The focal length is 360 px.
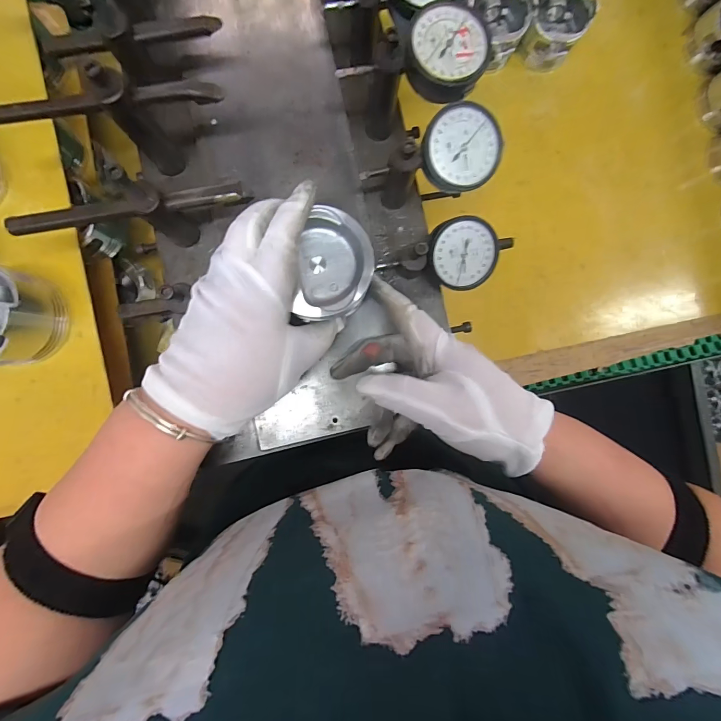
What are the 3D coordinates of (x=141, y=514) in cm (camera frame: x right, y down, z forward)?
(-12.1, 8.4, 20.9)

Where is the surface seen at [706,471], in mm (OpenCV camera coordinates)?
(583, 184, 613)

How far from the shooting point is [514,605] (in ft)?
0.405

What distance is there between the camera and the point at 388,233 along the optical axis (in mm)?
301

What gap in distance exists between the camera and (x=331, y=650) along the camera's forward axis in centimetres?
12.0

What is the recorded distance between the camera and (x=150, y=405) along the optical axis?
0.681ft

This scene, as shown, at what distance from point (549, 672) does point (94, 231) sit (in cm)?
43.5

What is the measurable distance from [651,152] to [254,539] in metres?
0.639

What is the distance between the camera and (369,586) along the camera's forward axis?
0.133 metres

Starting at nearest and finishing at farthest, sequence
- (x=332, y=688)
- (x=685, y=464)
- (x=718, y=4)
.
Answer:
1. (x=332, y=688)
2. (x=718, y=4)
3. (x=685, y=464)

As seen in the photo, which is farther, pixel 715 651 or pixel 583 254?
pixel 583 254

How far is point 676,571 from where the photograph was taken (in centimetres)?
13.1

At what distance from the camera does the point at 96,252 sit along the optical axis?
0.341 m

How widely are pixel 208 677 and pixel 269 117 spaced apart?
34.1 cm

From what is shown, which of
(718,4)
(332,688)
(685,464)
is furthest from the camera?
(685,464)

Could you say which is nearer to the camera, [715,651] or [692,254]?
[715,651]

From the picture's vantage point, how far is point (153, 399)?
0.684ft

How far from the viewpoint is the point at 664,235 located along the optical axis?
0.464 meters

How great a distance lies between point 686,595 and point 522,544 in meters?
0.051

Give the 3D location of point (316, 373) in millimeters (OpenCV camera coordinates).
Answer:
(-34, 9, 287)

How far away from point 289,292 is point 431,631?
172 millimetres

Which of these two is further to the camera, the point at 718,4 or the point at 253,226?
the point at 718,4

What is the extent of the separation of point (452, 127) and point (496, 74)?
0.331 metres
